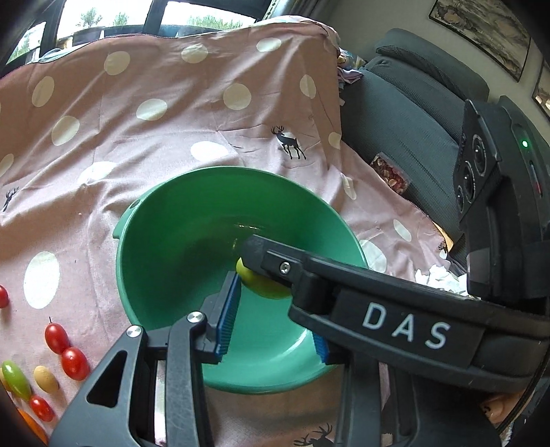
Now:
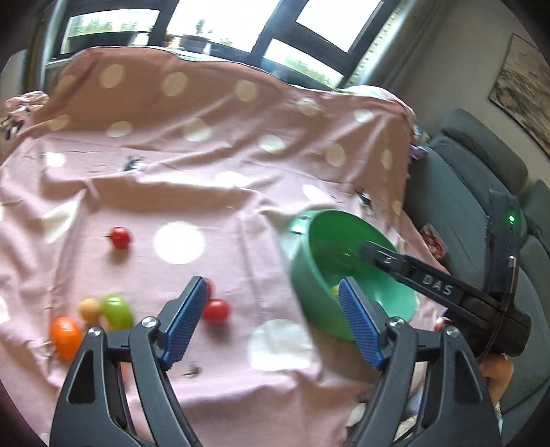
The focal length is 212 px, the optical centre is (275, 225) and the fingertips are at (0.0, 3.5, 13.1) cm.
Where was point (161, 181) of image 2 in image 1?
[17, 213]
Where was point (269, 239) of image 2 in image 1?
[111, 247]
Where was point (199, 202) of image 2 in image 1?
[51, 221]
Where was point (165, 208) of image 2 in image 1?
[27, 242]
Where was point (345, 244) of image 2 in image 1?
[246, 213]
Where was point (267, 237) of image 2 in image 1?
[109, 244]
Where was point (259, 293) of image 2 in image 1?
[106, 331]
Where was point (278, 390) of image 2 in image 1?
out of view
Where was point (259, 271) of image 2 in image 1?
[104, 298]
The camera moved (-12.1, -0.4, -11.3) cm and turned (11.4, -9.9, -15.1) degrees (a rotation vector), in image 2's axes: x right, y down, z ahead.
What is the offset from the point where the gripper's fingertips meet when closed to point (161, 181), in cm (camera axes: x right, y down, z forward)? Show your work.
In image 1: (17, 213)
Lens distortion: too large to triangulate
Depth ~ 27.6 cm
Right of the camera ~ -16.9 cm
Down from the camera ~ -6.5 cm
Offset = (right, down, depth) - fingertips = (-16.9, -6.5, 27.6) - (0.0, 3.5, 13.1) = (-16.9, -10.0, 14.5) cm
Between the fingers? no
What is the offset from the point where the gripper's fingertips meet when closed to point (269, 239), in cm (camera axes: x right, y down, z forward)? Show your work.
In image 1: (111, 247)
Lens distortion: too large to triangulate
Depth ~ 28.8 cm
Right of the camera = (x - centre x) * depth / focal length = (269 - 275) * 28.8 / 212 = -0.8 cm
Down from the camera = (y - centre y) * depth / focal length = (239 - 225) * 28.8 / 212 = 1.9 cm
Offset = (right, down, depth) - fingertips = (-0.8, 1.9, 28.8) - (0.0, 3.5, 13.1) = (-0.8, -1.6, 15.7) cm
Between the fingers? no
